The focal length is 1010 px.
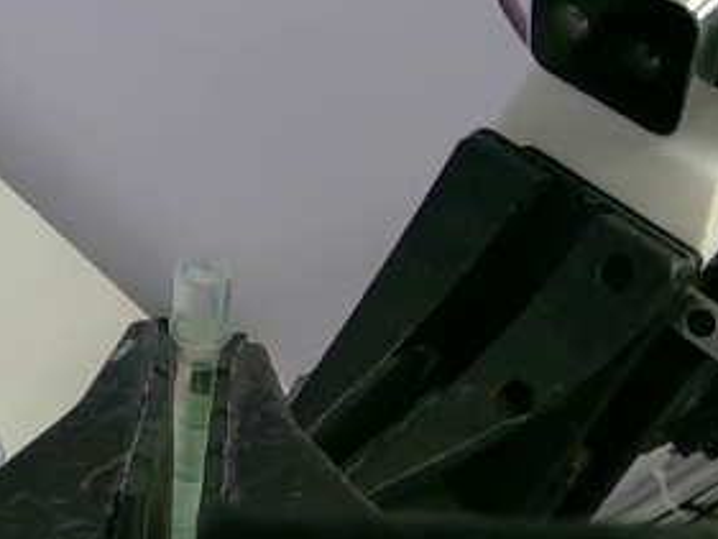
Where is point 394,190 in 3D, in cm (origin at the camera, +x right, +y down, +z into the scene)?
(2.5, -5.9, 75.7)

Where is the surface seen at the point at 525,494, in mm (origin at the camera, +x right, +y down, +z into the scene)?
(36, 50, 231)

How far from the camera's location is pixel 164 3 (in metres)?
0.716

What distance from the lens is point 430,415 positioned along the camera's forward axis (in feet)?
0.688

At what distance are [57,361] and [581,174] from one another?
0.504m

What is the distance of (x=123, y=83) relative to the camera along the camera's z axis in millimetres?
745

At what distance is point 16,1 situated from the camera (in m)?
0.727

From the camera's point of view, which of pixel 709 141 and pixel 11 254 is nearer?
pixel 709 141

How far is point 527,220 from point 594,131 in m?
0.027

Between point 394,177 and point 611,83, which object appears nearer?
point 611,83

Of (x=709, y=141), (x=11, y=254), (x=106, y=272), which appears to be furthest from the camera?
(x=106, y=272)

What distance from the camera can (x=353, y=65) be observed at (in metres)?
0.721

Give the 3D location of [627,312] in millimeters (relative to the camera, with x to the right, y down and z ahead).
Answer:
(54, 9, 211)

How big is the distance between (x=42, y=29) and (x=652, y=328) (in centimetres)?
62.8

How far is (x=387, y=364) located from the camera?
0.218 m

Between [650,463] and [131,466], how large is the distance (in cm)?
79.1

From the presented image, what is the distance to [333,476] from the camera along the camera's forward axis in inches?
3.65

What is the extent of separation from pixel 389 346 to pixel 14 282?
0.523 metres

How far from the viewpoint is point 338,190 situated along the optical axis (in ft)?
2.502

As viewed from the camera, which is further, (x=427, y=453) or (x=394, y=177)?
(x=394, y=177)

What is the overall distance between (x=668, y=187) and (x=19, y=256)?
566mm

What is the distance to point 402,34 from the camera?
0.708 metres

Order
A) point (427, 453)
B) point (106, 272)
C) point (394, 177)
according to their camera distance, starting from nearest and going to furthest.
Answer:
point (427, 453), point (394, 177), point (106, 272)
